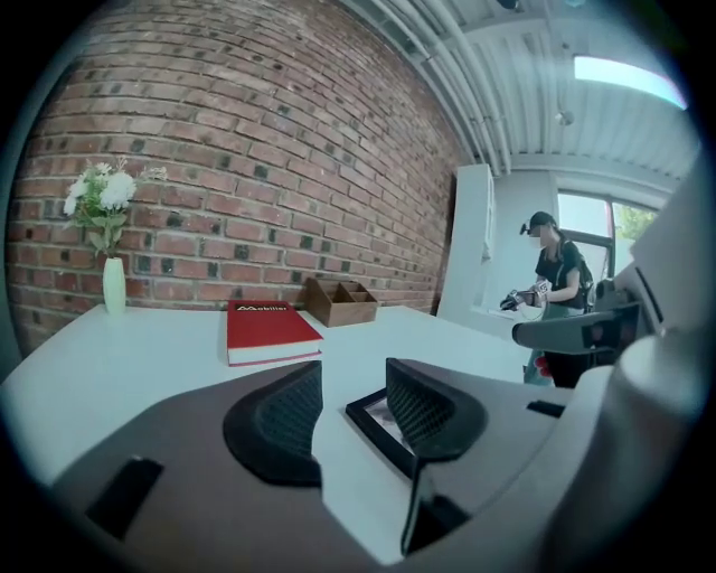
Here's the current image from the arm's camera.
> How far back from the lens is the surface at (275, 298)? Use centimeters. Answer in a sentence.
The distance from the camera to the surface at (275, 298) is 49.7 centimeters.
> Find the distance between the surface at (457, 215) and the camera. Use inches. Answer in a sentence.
In this image, the depth of the surface at (457, 215) is roughly 45.8 inches.
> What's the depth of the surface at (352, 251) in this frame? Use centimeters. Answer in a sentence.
The surface at (352, 251) lies at roughly 66.3 centimeters from the camera.
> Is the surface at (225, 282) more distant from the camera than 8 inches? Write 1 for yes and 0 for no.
1
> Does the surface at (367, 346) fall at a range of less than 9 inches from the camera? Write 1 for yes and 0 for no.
0
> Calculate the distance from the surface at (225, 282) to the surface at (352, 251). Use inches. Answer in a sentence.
The actual distance between the surface at (225, 282) and the surface at (352, 251) is close to 17.9 inches.
